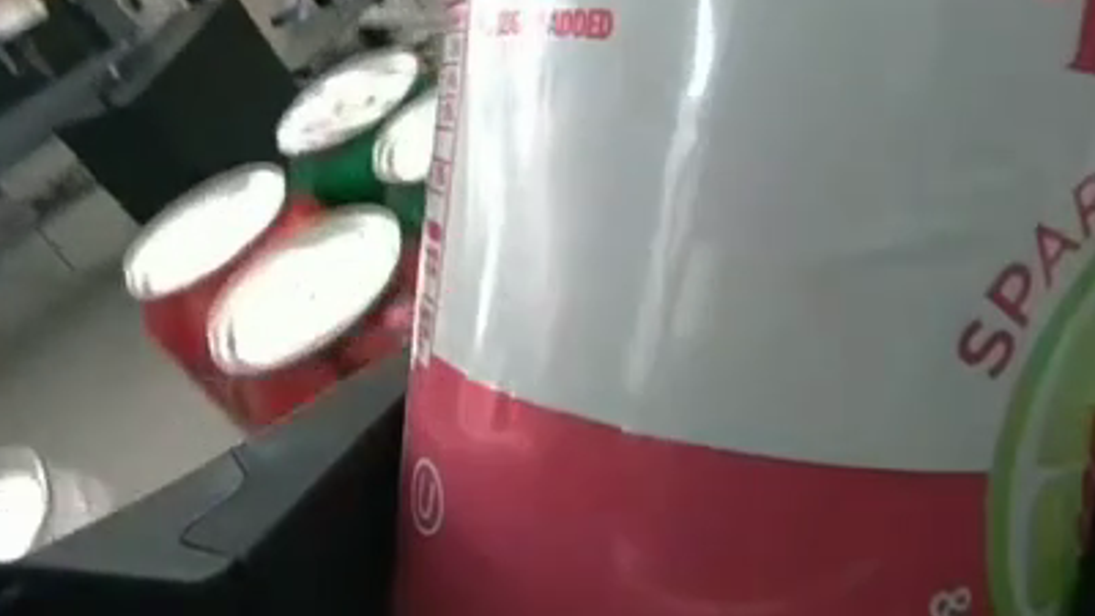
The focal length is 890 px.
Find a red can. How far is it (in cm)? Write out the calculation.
Location: (234, 214)
Endpoints: (169, 357), (252, 165)
Apparent size = sqrt((252 - 169)**2 + (357 - 165)**2) = 209 px
Real size ~ 6.9 cm
Depth = focal length * real size / apparent size = 890 * 6.9 / 209 = 29.4 cm
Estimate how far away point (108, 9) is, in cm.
254.0
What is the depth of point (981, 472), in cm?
6.6
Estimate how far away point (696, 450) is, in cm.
6.4
